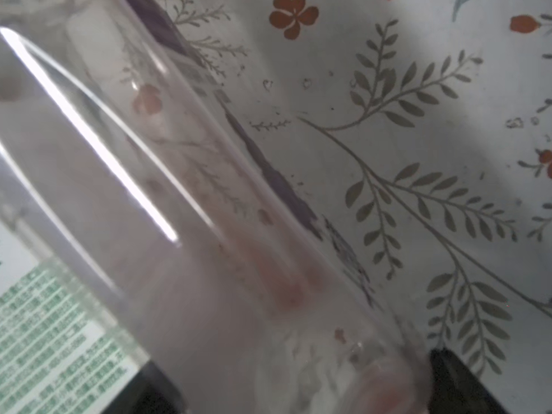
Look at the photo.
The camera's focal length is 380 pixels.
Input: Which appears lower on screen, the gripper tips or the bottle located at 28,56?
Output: the gripper tips
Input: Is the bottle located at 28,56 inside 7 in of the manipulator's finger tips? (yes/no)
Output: yes
